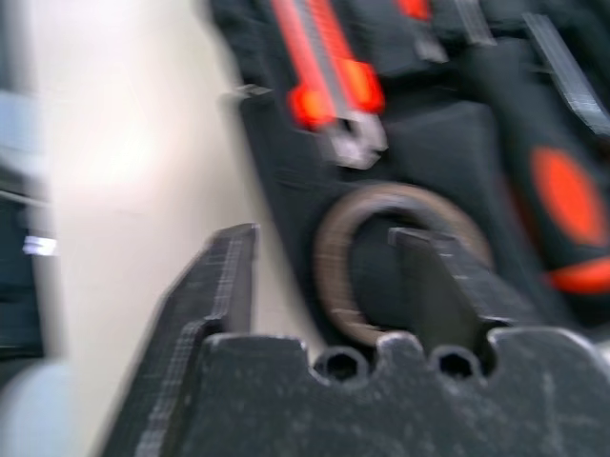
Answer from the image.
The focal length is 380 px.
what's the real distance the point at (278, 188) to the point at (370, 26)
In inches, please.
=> 3.0 inches.
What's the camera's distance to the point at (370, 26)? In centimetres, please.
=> 14.6 centimetres.
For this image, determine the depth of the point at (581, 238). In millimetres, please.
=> 119 millimetres.
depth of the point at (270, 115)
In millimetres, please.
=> 131 millimetres.
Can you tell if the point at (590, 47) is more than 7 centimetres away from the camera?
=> Yep.
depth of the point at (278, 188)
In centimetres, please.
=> 12.5 centimetres.
